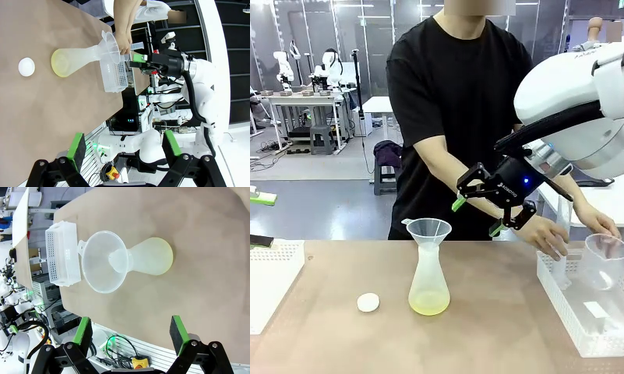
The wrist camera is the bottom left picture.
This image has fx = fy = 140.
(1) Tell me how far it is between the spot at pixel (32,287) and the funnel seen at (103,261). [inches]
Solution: 54.0 in
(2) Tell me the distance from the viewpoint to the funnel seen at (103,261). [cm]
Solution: 26.8 cm
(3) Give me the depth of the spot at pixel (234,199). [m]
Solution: 0.223 m
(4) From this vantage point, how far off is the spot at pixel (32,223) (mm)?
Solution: 2967 mm
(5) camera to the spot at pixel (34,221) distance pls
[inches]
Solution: 111.7 in
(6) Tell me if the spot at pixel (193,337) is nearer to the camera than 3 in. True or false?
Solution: False
